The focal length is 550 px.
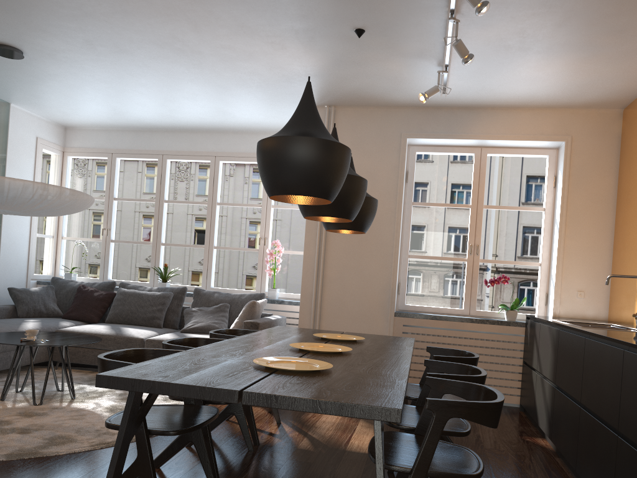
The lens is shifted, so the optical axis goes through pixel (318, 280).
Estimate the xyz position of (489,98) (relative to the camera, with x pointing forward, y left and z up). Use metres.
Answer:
(4.90, -1.52, 1.62)

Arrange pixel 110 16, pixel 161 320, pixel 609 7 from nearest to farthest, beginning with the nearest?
pixel 609 7 → pixel 110 16 → pixel 161 320

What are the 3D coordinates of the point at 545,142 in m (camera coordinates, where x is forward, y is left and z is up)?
(5.09, -2.10, 1.28)

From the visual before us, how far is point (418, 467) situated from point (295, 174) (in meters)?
1.22

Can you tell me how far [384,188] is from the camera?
5338 mm

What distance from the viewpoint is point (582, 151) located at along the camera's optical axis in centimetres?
500

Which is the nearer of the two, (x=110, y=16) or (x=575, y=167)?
(x=110, y=16)

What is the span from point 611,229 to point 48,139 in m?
6.37

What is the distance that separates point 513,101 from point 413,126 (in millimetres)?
914

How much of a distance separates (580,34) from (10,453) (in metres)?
4.27

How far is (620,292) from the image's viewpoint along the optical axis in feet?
15.4

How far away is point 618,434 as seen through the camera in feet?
8.59

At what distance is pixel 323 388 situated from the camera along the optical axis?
2.01 metres

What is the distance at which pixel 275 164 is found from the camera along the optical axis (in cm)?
224

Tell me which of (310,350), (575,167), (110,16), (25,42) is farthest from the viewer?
(575,167)

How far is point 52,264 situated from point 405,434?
5975mm

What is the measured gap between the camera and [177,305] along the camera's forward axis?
19.9ft

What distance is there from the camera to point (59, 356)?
533 cm

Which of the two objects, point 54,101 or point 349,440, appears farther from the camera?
point 54,101

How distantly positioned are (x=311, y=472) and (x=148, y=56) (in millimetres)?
3504

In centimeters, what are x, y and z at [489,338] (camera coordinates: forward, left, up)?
(513, -160, -54)

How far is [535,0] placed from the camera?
3.22 meters
